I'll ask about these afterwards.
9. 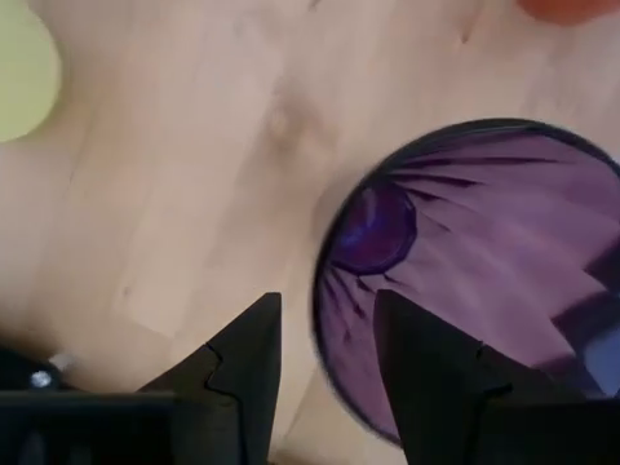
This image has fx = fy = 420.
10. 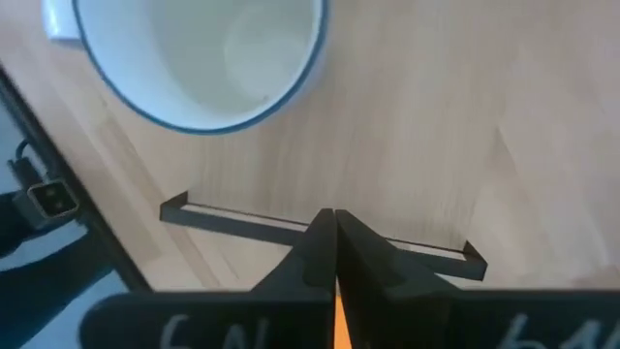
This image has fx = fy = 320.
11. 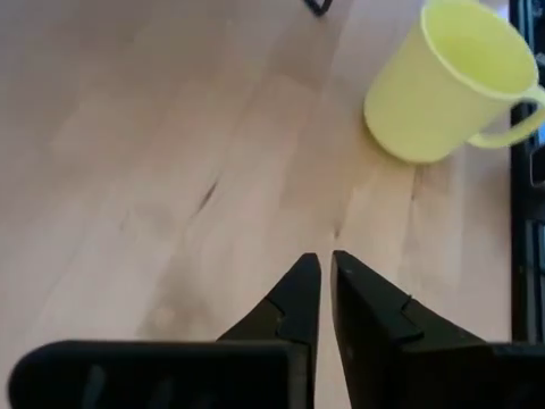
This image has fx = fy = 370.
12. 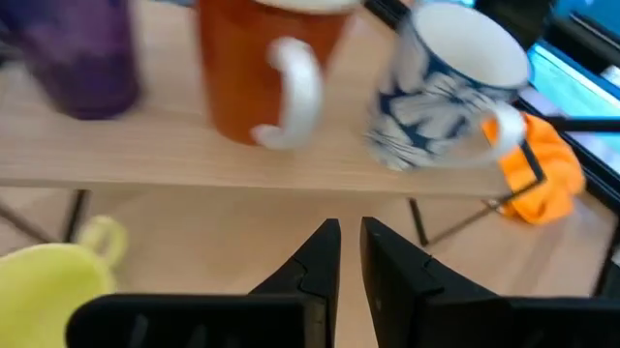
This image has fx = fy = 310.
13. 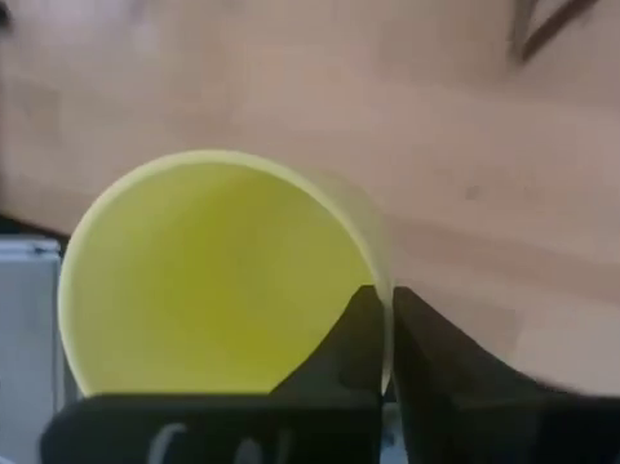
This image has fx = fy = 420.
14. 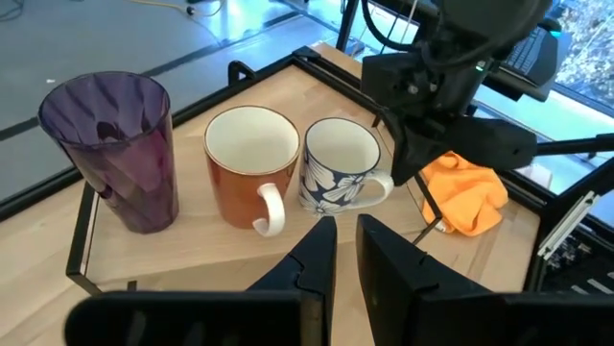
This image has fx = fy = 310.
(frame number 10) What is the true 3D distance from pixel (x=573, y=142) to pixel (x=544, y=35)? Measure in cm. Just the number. 11.1
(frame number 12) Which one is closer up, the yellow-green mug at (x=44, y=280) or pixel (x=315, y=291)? pixel (x=315, y=291)
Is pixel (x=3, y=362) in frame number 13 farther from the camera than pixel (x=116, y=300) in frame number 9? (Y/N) Y
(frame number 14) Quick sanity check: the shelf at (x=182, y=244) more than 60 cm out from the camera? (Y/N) N
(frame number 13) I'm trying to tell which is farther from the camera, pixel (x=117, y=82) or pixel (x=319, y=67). pixel (x=117, y=82)
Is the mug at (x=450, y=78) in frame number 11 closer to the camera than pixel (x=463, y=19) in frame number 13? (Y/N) Y
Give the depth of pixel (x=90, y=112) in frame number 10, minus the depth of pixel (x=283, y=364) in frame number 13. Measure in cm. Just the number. 23.0
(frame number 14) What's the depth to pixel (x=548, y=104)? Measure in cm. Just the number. 267.2
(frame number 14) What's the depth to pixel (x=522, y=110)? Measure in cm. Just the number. 253.5
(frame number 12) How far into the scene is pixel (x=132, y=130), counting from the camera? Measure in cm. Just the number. 21.8
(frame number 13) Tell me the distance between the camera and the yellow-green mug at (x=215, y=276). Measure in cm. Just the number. 15.5
